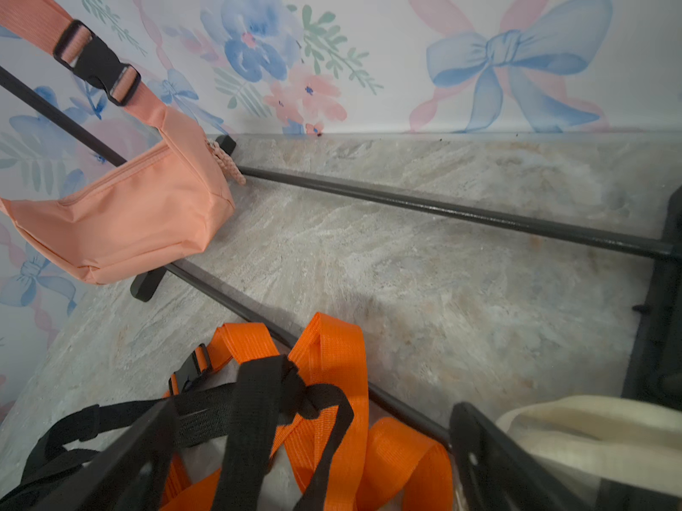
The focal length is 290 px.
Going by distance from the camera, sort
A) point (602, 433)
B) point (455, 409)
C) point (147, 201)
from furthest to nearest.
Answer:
point (147, 201)
point (602, 433)
point (455, 409)

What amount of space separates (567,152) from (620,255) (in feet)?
0.37

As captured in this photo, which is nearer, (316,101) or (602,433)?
(602,433)

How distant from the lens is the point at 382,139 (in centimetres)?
41.2

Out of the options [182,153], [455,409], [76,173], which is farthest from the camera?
[76,173]

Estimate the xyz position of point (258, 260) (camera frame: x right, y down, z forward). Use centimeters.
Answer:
(-11.8, 0.7, 39.9)

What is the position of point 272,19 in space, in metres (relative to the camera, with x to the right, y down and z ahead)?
(-0.085, -0.270, 0.345)

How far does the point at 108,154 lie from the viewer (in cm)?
37.1

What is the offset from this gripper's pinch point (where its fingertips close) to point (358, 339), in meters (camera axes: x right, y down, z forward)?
(0.022, 0.019, 0.163)

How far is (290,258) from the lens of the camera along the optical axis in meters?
0.38

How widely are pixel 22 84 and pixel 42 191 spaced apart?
0.31 meters

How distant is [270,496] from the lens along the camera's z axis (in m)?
0.27

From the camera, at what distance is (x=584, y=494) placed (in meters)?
0.20

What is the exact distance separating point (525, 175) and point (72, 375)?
0.71 m

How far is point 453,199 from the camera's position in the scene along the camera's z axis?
0.33 metres

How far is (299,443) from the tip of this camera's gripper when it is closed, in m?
0.21

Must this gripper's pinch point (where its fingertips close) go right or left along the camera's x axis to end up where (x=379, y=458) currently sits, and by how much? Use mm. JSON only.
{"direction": "right", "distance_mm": 34}

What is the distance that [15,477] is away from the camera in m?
0.40

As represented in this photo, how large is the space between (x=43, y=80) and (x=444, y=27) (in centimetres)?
68.2

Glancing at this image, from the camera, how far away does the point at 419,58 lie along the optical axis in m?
0.32

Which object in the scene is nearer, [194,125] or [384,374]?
[384,374]

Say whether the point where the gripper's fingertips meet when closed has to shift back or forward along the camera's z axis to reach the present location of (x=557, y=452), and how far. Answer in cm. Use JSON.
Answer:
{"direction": "forward", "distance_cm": 9.3}

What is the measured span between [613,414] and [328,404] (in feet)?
0.59

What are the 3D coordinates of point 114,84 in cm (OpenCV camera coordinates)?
(-23.7, -16.6, 27.9)

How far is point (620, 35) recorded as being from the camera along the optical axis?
25.1 cm

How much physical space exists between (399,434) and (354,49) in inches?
14.69

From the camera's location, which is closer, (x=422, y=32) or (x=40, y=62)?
(x=422, y=32)
